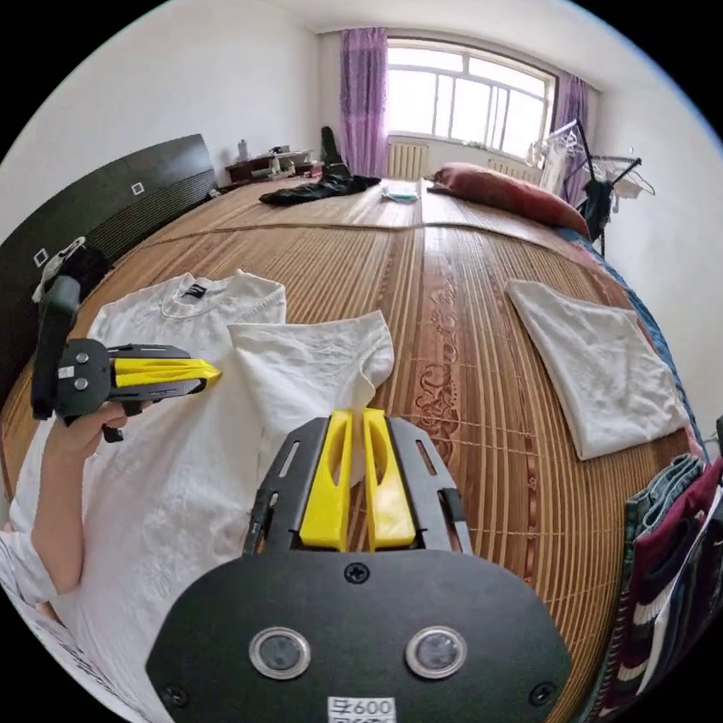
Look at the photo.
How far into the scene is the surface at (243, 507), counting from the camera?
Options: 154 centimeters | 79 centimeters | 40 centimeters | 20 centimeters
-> 20 centimeters
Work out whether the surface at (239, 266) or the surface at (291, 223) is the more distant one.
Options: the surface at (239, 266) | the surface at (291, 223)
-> the surface at (291, 223)
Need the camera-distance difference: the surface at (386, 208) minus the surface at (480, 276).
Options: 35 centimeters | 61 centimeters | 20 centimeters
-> 35 centimeters
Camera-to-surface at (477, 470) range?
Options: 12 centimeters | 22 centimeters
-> 22 centimeters
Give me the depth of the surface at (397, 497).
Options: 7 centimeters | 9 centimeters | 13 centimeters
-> 7 centimeters
